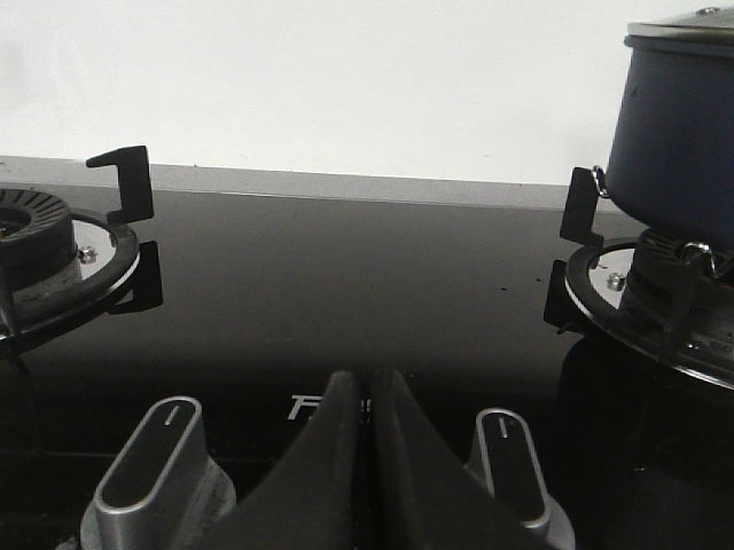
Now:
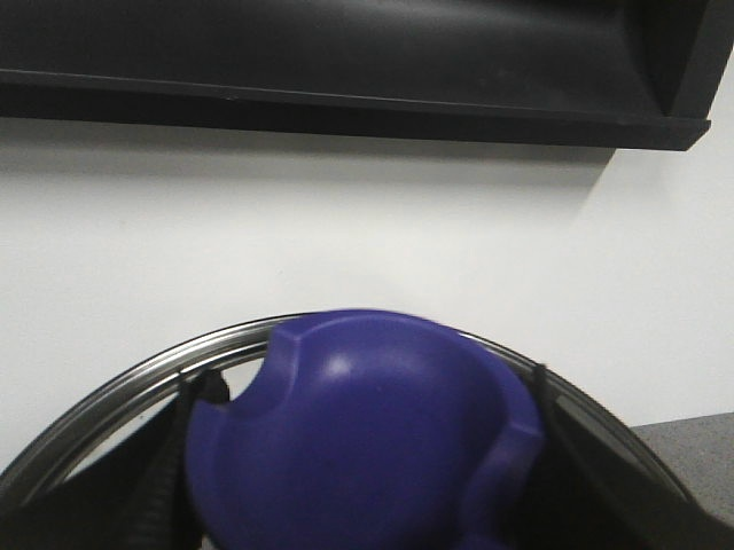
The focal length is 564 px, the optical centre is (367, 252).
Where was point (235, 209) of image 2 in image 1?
out of view
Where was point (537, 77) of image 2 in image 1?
out of view
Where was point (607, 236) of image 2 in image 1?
out of view
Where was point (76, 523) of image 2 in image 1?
on the gripper
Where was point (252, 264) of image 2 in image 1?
out of view
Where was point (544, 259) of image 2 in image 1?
out of view
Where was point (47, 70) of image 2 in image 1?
out of view
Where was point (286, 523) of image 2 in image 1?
out of view
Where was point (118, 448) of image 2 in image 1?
on the gripper
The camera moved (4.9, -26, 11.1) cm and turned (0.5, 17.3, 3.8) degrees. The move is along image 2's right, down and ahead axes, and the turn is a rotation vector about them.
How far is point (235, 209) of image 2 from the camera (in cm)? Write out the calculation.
In image 1: out of view, so can't triangulate
Estimated depth ≈ 37.9 cm
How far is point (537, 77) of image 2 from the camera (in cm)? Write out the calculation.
In image 1: out of view, so can't triangulate
Estimated depth ≈ 36.1 cm
